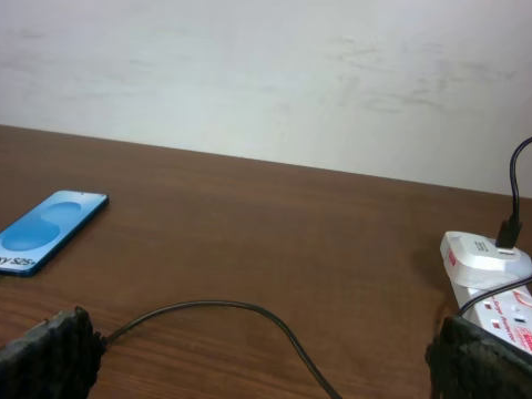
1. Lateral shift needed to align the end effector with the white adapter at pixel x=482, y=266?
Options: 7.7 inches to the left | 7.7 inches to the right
7.7 inches to the right
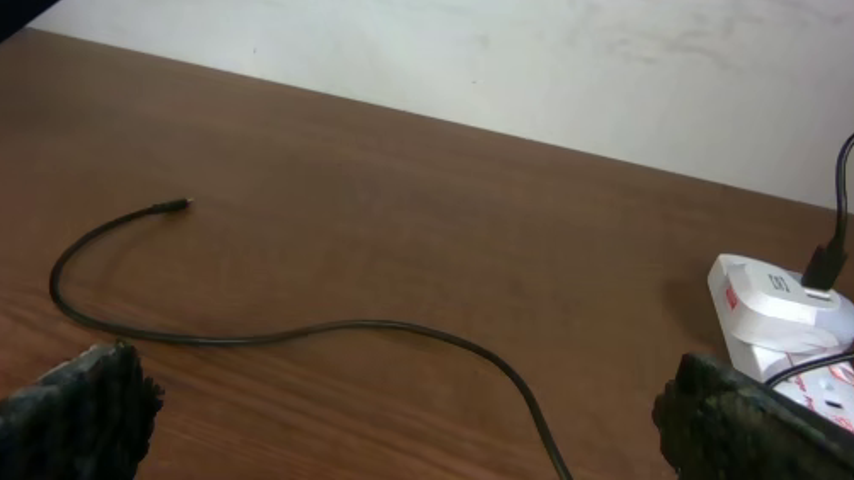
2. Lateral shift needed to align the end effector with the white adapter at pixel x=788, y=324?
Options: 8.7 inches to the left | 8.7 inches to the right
8.7 inches to the right
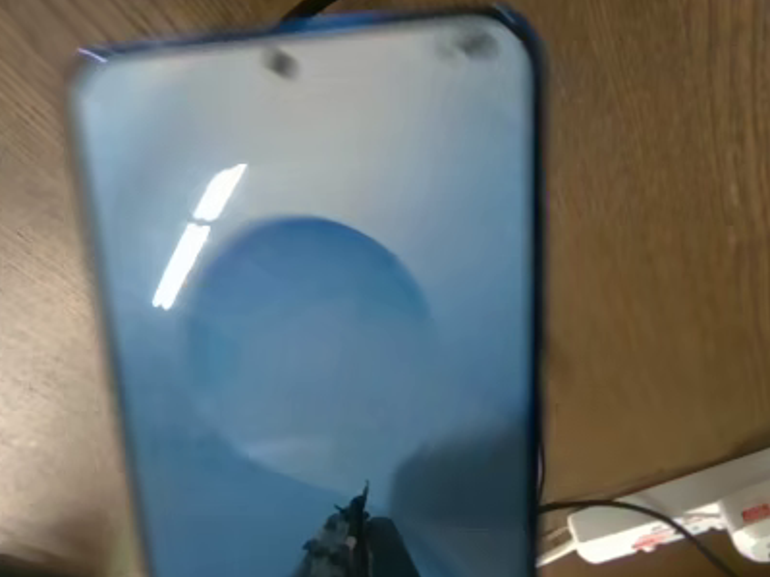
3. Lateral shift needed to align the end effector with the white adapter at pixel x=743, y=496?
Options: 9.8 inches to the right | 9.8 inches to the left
9.8 inches to the right
